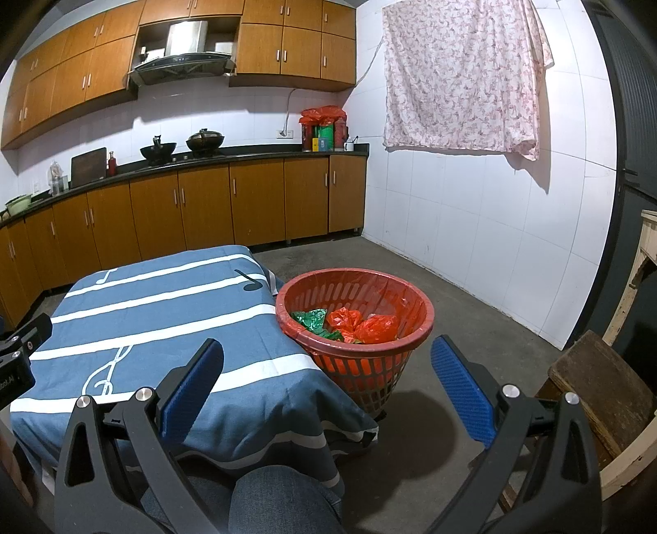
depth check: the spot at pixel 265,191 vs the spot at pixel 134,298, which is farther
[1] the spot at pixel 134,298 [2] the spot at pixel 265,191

2

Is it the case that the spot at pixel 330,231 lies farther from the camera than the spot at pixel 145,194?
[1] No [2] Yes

2

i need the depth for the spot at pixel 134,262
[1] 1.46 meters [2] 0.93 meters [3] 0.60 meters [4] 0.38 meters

1

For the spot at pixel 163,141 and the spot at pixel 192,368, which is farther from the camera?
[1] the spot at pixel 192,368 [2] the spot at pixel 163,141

2

